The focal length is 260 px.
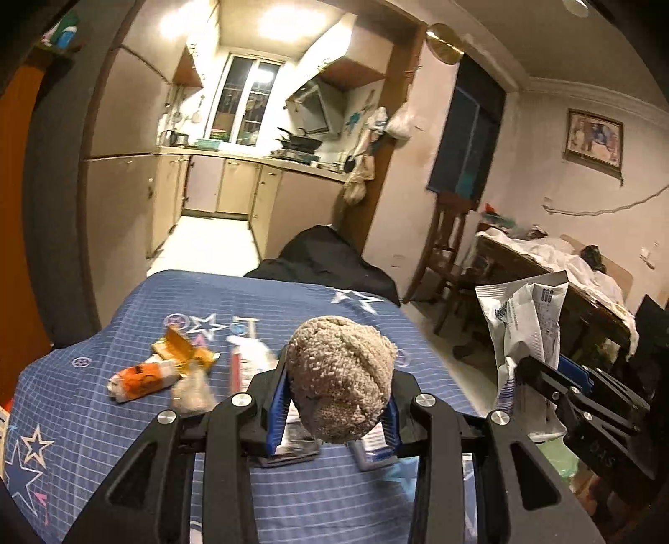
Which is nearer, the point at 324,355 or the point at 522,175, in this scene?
the point at 324,355

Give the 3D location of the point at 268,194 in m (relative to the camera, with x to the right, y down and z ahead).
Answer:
(-0.489, -0.685, 1.805)

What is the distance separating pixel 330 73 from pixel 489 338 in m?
2.227

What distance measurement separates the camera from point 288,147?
2.034 metres

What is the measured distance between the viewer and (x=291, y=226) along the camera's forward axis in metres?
1.677

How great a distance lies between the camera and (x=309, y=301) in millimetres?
529

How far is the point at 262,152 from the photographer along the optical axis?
9.828ft

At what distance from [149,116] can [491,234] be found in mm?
1632

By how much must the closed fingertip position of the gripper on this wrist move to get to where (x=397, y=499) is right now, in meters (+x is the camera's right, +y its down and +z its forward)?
(0.068, 0.195, 0.068)

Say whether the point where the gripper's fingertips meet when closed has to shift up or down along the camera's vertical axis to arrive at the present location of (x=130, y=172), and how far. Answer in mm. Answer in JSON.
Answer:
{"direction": "up", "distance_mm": 466}

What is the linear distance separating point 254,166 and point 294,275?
2060 mm

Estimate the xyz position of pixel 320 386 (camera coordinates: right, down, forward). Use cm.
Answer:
(-0.4, 3.2, 7.7)

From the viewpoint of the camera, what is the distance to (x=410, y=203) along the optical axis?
160.2 centimetres

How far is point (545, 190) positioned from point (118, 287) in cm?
286.9

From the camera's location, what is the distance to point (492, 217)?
181.2 cm

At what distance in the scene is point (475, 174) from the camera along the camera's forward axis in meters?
1.834

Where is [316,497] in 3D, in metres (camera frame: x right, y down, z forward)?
(-0.017, 0.208, 0.189)

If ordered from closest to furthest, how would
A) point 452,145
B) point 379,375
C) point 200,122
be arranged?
point 379,375
point 452,145
point 200,122

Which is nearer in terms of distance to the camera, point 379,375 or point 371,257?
point 379,375

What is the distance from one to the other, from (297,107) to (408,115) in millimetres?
1735

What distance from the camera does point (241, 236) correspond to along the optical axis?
94.13 inches

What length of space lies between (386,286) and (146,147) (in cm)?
139.4

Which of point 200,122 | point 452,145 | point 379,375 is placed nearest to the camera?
point 379,375

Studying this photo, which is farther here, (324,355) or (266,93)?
(266,93)

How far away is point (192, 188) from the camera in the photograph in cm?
251.4

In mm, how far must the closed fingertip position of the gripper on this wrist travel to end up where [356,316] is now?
392

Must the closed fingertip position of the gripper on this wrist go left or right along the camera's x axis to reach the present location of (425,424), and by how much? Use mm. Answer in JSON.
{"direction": "right", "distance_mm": 29}
